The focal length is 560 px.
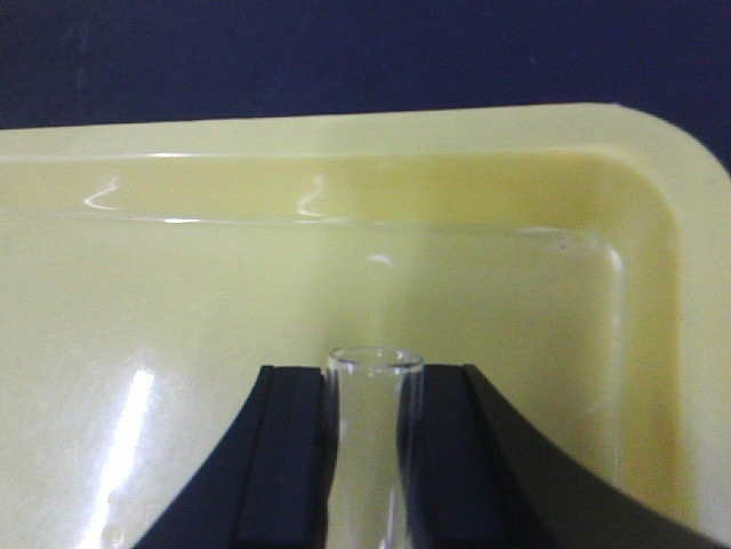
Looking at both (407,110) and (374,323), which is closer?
(374,323)

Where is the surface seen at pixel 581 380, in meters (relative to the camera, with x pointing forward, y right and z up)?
(0.141, 0.054, -0.031)

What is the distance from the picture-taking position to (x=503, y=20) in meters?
0.188

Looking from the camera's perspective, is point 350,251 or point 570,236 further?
point 350,251

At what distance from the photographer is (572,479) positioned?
0.072 metres

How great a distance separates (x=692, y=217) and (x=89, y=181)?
19.0 centimetres

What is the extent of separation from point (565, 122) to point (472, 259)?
46 mm

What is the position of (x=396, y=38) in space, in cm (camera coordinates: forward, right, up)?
(20.2, 1.1, 7.7)

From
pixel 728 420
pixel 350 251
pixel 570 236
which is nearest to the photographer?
pixel 728 420

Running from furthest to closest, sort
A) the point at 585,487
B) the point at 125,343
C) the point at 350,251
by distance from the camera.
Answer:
the point at 125,343, the point at 350,251, the point at 585,487

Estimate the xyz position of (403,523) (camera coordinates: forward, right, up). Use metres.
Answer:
(0.107, 0.007, -0.051)

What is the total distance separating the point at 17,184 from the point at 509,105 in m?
0.191

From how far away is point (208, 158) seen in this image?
0.173 meters

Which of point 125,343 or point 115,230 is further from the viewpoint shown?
point 115,230

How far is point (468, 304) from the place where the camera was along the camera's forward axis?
0.159 meters

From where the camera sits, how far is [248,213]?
19.4 centimetres

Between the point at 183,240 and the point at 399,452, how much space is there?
135 millimetres

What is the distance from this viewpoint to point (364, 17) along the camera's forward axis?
21.1cm

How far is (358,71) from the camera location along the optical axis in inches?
8.00

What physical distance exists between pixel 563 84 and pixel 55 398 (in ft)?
0.669

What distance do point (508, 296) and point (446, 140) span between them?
46 mm

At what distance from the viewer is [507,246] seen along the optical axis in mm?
159

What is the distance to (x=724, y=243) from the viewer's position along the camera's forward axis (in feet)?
0.373
